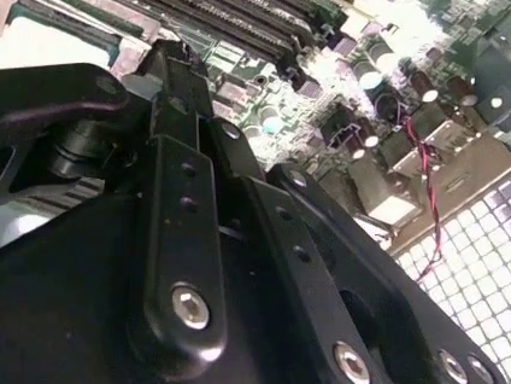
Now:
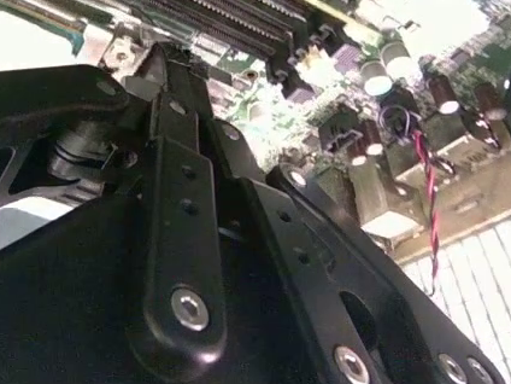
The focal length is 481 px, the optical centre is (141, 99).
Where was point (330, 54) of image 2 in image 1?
[332, 48]
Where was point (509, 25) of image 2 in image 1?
[468, 24]
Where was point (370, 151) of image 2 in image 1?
[368, 143]
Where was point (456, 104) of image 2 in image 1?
[435, 93]
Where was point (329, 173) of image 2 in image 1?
[331, 174]
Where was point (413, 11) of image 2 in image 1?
[392, 16]
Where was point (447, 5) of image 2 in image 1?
[419, 9]
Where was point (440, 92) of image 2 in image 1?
[421, 84]
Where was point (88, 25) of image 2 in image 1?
[123, 38]
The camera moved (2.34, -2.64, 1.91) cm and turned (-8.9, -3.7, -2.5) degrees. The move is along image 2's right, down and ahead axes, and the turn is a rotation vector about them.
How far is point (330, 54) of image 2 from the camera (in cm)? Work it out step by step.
In image 1: (332, 48)
Lens distortion: small
With the camera's turn undone = (332, 48) rotated by (8.9, 3.7, 2.5) degrees = (379, -22)
Shift in y = -22 - 54 = -76 px
Pixels from centre = -22 - 99 = -121 px
Depth = (focal length * move down - pixels from centre * move ahead) / shift = (481 * (-2.64) - (-121) * 1.91) / (-76) = (-1269.84 - (-231.11)) / (-76) = -1038.73 / (-76) = 13.7 cm
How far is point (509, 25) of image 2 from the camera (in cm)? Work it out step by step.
In image 1: (468, 24)
Lens distortion: too large to triangulate
Depth: about 14.3 cm
